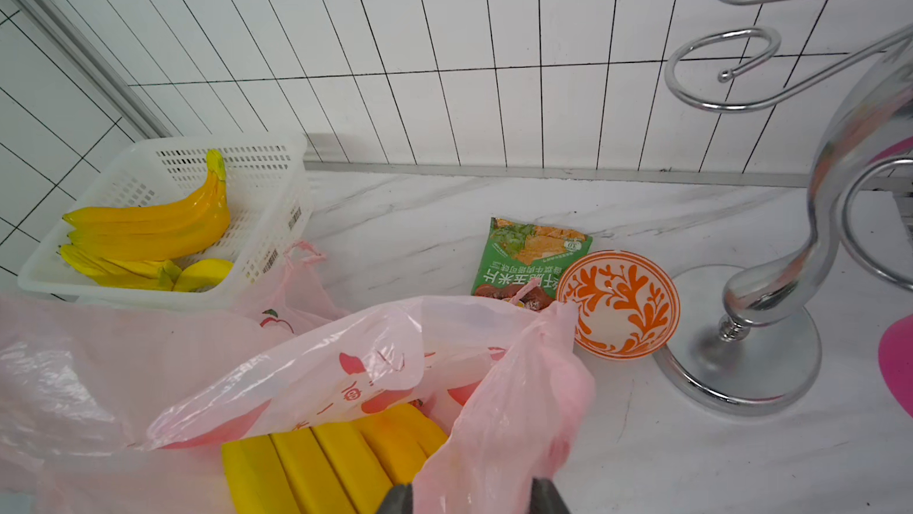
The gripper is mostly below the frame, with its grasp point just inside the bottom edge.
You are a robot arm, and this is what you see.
Euclidean distance to the chrome rack located at [895, 142] from fingertips: 267 millimeters
L/R of the yellow banana located at [313, 487] w.r.t. gripper: left
fingertips to the yellow banana located at [313, 487] along approach axis: 144 millimeters
gap fingertips the orange-patterned bowl located at [619, 303]: 371 millimeters
